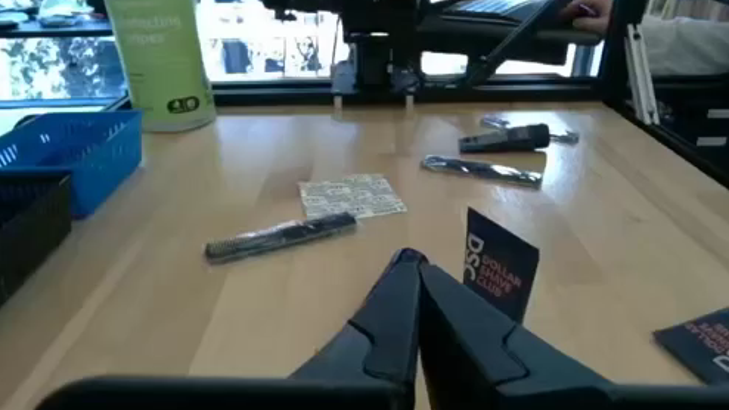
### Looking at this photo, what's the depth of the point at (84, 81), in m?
3.281 metres

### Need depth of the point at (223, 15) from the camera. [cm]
320.9 centimetres

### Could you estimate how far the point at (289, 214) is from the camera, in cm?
44.0 centimetres

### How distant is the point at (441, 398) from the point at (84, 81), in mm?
3844 millimetres

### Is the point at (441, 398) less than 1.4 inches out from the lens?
nope

